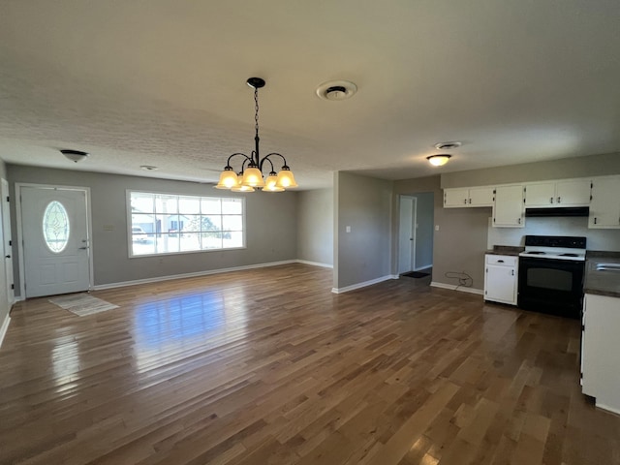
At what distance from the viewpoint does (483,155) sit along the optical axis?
4.11 m

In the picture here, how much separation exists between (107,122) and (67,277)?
4.49m

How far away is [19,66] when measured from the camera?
5.72 ft

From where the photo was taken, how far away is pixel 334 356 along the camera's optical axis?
3041 millimetres

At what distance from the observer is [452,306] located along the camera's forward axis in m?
4.74

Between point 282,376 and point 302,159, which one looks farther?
point 302,159

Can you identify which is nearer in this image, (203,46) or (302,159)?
(203,46)

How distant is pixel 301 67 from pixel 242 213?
687 centimetres

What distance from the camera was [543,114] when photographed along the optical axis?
253 centimetres

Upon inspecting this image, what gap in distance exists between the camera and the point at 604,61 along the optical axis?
1.69m

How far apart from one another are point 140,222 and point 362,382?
6.27m

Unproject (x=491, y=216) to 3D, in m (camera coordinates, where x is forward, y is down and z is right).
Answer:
(5.32, -0.31, 3.52)

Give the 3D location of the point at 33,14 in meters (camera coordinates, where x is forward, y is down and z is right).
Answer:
(1.29, -1.03, -1.30)

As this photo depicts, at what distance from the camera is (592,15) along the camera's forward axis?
1.31m

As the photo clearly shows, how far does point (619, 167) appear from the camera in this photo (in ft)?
12.9

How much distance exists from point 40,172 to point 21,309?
254 cm

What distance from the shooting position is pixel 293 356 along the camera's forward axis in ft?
9.98

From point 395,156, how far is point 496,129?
57.8 inches

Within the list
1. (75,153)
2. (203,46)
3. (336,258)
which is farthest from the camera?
(336,258)

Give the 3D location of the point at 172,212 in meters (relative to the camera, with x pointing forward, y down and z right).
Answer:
(7.07, -0.51, -3.54)

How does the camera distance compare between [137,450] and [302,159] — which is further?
[302,159]

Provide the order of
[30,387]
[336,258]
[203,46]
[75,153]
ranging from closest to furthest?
[203,46] < [30,387] < [75,153] < [336,258]

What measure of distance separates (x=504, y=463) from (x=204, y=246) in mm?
7333
